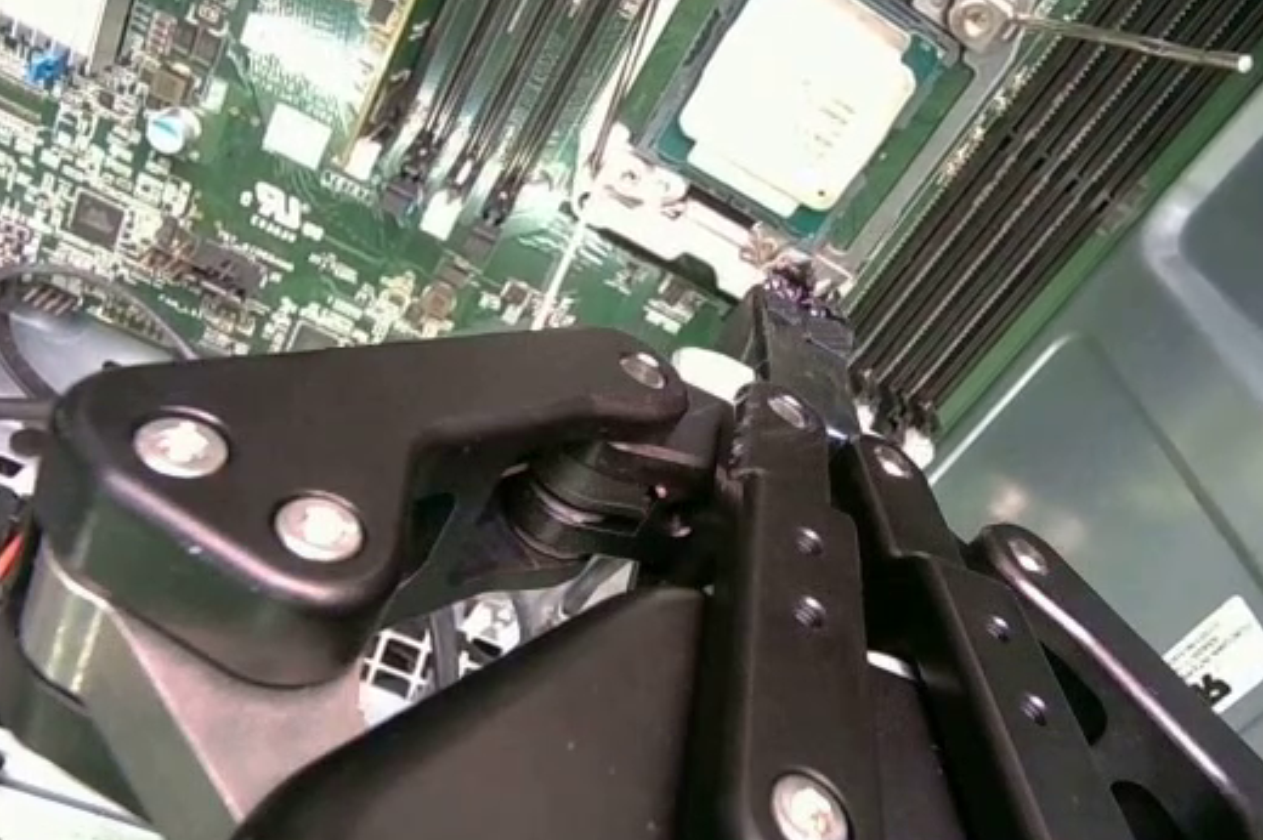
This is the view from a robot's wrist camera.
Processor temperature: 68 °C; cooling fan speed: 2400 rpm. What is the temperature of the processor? 68 °C
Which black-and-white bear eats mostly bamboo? The giant panda
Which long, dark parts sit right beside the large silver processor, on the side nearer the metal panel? A row of black memory slots
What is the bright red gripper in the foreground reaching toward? The gripper is black, not red
Please work out how wide the cpu near [802, 78] is. 0.043 m.
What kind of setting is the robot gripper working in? Inside an open computer or server
